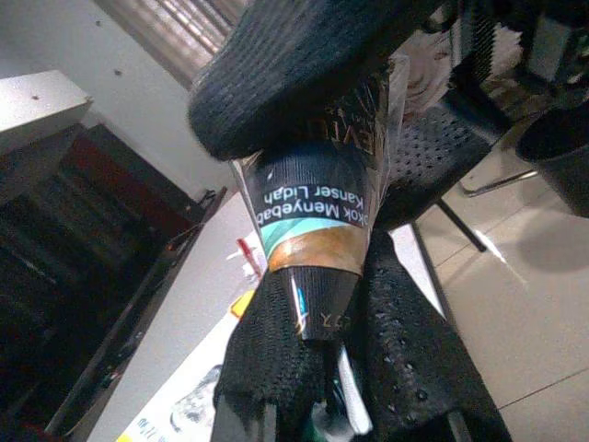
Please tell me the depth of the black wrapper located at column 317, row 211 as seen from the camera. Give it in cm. 6.4
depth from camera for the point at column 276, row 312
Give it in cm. 6.3
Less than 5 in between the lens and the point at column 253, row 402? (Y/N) Y
